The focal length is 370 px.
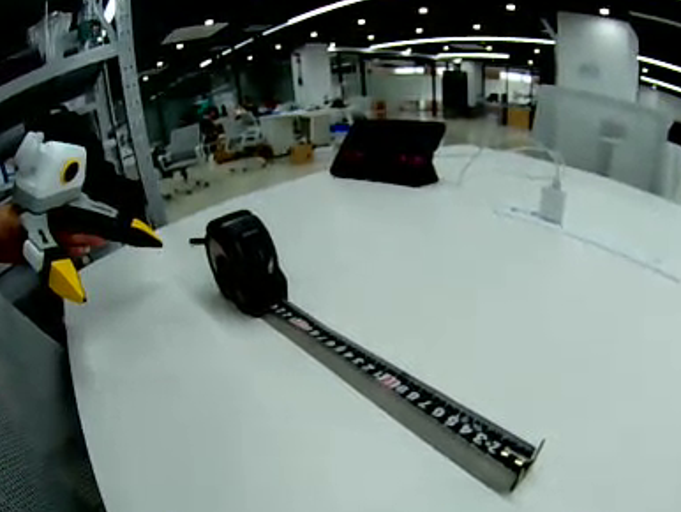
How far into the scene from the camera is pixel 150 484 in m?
0.167

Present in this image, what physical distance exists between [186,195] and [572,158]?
3.981 m

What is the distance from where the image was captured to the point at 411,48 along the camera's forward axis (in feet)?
17.642

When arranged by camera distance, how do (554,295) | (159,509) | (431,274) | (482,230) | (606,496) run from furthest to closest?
(482,230), (431,274), (554,295), (159,509), (606,496)

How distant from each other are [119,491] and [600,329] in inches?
14.35

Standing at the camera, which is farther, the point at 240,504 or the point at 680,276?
the point at 680,276

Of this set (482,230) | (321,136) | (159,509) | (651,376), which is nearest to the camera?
(159,509)

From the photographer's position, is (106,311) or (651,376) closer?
(651,376)

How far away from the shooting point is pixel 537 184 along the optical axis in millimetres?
648

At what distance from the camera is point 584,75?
122.10 inches

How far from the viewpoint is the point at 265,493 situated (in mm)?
160

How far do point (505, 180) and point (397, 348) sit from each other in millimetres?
536

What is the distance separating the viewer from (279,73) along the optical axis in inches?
223.27

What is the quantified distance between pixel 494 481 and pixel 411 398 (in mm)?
70

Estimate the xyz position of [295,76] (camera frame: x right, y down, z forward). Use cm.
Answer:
(-75.4, -294.9, 557.5)

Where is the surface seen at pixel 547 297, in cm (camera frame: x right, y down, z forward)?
(18.0, 2.9, 29.0)

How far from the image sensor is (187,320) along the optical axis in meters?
0.339

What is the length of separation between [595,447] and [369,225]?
38.8 cm

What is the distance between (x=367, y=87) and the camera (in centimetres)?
565.3

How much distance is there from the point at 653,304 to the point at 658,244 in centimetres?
19.5

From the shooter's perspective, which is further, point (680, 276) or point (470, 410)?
point (680, 276)

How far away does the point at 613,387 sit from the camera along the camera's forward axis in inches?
7.44

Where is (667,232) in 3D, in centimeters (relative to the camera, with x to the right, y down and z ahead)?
(50.3, -7.3, 42.2)
